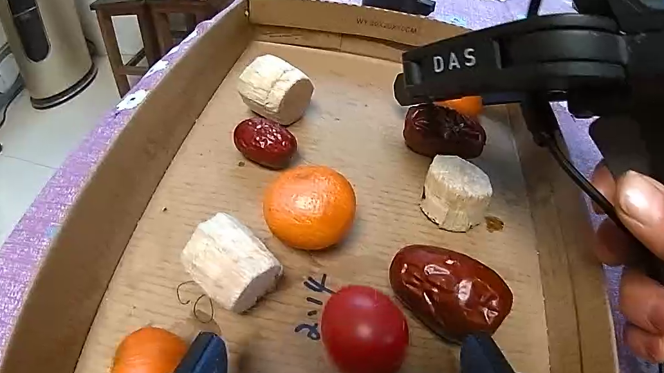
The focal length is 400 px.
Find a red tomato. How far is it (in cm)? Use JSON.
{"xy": [363, 332], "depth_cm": 12.5}
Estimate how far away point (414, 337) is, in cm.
14.8
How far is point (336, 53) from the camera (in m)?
0.267
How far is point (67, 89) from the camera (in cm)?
142.0
